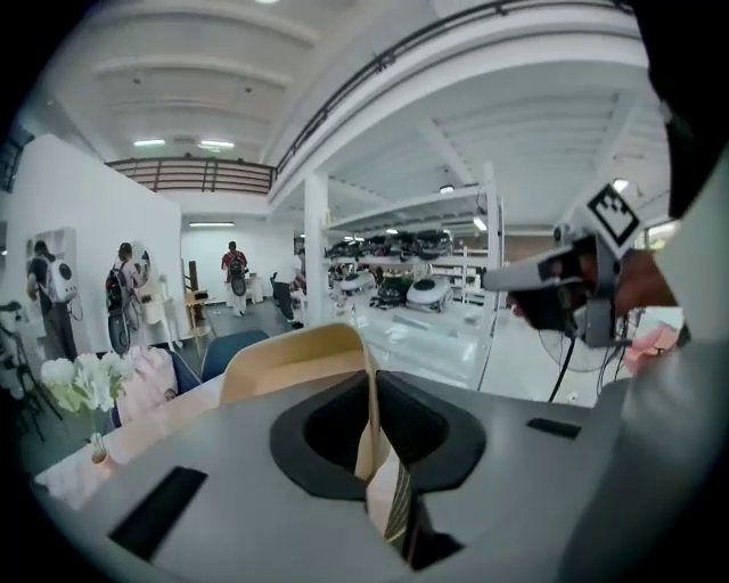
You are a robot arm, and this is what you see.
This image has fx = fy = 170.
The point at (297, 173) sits 2.3m from the camera.
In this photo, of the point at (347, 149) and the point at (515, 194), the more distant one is the point at (515, 194).
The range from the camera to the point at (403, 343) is 1.6m.
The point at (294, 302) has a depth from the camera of 3.6m.
